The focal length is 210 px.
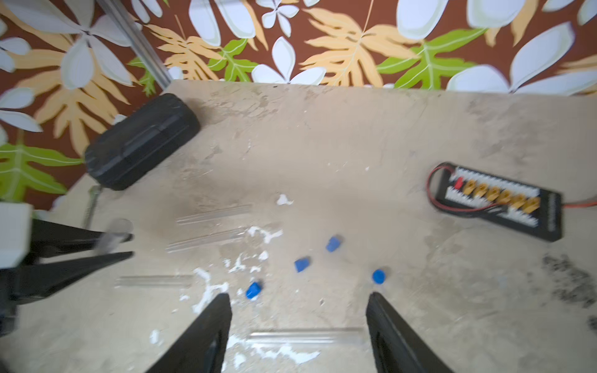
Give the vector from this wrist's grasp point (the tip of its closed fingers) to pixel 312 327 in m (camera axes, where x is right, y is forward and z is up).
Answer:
(0.020, 0.182, -0.125)

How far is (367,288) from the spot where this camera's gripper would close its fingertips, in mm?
230

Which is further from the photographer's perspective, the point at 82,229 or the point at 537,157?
the point at 537,157

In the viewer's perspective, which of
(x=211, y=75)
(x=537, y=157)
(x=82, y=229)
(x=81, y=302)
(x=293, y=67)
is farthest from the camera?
(x=211, y=75)

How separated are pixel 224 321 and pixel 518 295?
0.346 m

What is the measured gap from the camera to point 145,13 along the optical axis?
0.580m

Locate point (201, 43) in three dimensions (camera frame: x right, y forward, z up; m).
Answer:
(-0.275, 0.597, 0.379)

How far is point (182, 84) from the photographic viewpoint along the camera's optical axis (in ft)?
2.282

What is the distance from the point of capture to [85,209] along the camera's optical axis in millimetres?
482

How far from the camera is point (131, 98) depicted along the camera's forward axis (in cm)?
66.8

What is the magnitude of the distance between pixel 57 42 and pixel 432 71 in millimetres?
876

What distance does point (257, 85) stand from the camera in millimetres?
605

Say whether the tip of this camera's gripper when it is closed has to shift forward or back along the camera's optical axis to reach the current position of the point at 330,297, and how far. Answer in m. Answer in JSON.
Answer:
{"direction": "forward", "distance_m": 0.196}

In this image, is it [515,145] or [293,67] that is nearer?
[515,145]

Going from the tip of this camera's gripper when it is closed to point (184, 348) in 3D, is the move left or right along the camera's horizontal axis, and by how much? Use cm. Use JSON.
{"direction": "left", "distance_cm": 3.5}

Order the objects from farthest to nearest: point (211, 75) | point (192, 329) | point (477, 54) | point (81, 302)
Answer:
point (211, 75)
point (477, 54)
point (81, 302)
point (192, 329)

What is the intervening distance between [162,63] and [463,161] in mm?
888

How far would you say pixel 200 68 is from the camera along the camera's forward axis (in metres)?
0.668

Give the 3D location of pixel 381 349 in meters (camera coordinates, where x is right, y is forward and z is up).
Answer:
(0.033, 0.081, -0.059)

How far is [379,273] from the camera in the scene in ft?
0.918

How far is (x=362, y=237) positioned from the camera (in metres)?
0.324

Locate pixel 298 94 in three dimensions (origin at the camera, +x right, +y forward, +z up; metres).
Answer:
(0.005, 0.545, 0.223)

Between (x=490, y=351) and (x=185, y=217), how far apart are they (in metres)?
0.485

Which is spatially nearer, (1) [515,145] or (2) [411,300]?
(2) [411,300]

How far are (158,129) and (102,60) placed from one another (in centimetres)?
33.7

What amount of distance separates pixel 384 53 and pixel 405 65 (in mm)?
52

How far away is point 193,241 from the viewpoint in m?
0.381
